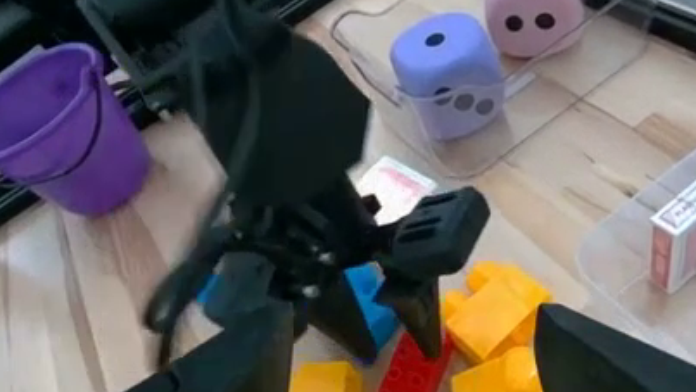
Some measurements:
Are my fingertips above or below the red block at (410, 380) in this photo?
In the photo, the fingertips are above the red block at (410, 380).
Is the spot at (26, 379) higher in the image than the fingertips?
No.
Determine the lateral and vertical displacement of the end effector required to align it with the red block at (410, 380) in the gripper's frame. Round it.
The in-plane displacement from the gripper axis to the red block at (410, 380) amounts to 1 in right and 7 in down.
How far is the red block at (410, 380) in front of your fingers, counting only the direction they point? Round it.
To be level with the red block at (410, 380), the gripper must still advance 9 in.
